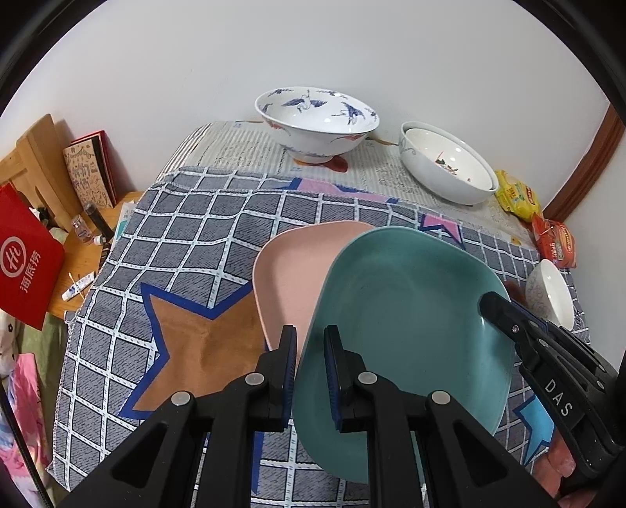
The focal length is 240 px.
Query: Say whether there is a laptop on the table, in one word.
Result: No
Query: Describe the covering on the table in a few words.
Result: Dark checked cloth with star patterns
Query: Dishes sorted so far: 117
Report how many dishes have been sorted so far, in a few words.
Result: 117 dishes
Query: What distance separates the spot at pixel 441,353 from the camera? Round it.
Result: 14 centimeters.
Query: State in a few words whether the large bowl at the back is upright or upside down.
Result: Upright
